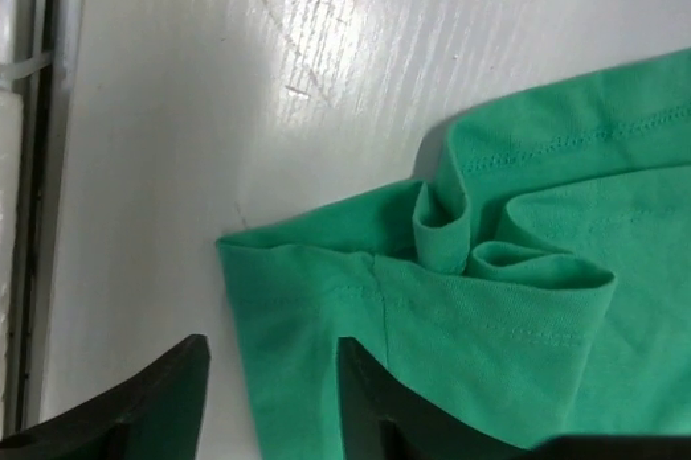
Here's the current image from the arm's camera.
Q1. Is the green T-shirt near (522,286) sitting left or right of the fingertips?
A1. right

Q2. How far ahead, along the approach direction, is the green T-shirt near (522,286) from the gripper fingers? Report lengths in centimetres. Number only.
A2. 0.7

